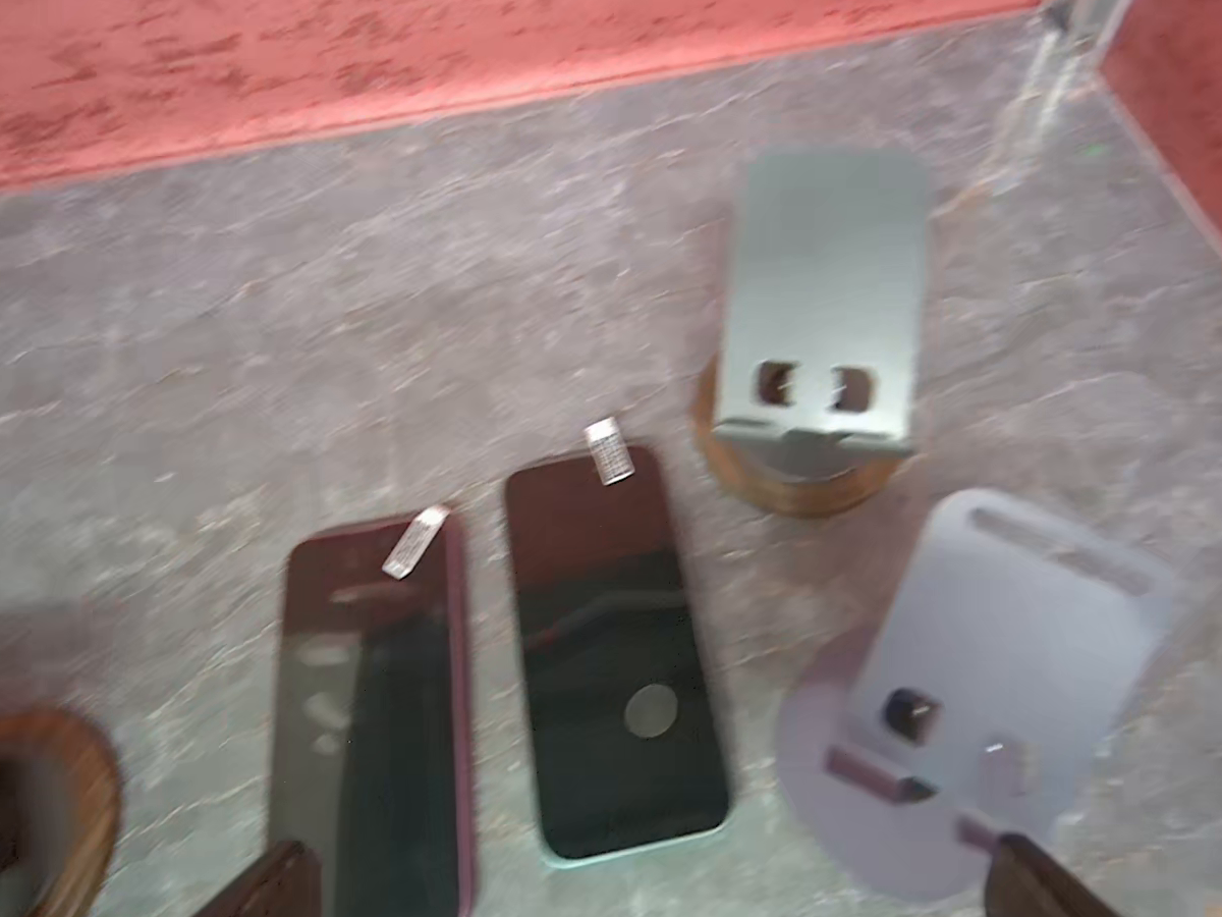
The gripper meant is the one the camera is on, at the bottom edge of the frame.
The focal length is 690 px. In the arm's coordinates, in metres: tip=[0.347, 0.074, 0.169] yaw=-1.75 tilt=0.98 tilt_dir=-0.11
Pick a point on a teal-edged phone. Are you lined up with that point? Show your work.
Teal-edged phone: pixel (614, 657)
Spot straight below the gripper: (679, 890)
Error right in the picture ~ -0.021 m
Error up in the picture ~ 0.073 m
Picture right, in the arm's axes = (cos(yaw), sin(yaw)) = (cos(-1.75), sin(-1.75)) = (-0.178, -0.984)
Picture up, in the arm's axes = (-sin(yaw), cos(yaw)) = (0.984, -0.178)
Move = error right * picture right + error up * picture up = -0.021 * (-0.178, -0.984) + 0.073 * (0.984, -0.178) = (0.076, 0.008) m
Goal = tip + move = (0.347, 0.074) + (0.076, 0.008) = (0.423, 0.082) m
Distance to move = sqrt(0.076**2 + 0.008**2) = 0.076 m
Lined up (within 0.02 m)? 0.076 >= 0.02, so no
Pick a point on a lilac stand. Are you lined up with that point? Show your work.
Lilac stand: pixel (987, 677)
Spot straight below the gripper: (679, 890)
Error right in the picture ~ 0.086 m
Error up in the picture ~ 0.045 m
Picture right, in the arm's axes = (cos(yaw), sin(yaw)) = (cos(-1.75), sin(-1.75)) = (-0.178, -0.984)
Picture up, in the arm's axes = (-sin(yaw), cos(yaw)) = (0.984, -0.178)
Move = error right * picture right + error up * picture up = 0.086 * (-0.178, -0.984) + 0.045 * (0.984, -0.178) = (0.029, -0.093) m
Goal = tip + move = (0.347, 0.074) + (0.029, -0.093) = (0.376, -0.019) m
Distance to move = sqrt(0.029**2 + (-0.093)**2) = 0.097 m
Lined up (within 0.02 m)? 0.097 >= 0.02, so no
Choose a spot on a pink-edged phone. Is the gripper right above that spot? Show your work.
Pink-edged phone: pixel (372, 734)
Spot straight below the gripper: (679, 890)
Error right in the picture ~ -0.111 m
Error up in the picture ~ 0.048 m
Picture right, in the arm's axes = (cos(yaw), sin(yaw)) = (cos(-1.75), sin(-1.75)) = (-0.178, -0.984)
Picture up, in the arm's axes = (-sin(yaw), cos(yaw)) = (0.984, -0.178)
Move = error right * picture right + error up * picture up = -0.111 * (-0.178, -0.984) + 0.048 * (0.984, -0.178) = (0.067, 0.101) m
Goal = tip + move = (0.347, 0.074) + (0.067, 0.101) = (0.414, 0.175) m
Distance to move = sqrt(0.067**2 + 0.101**2) = 0.121 m
Lined up (within 0.02 m)? 0.121 >= 0.02, so no
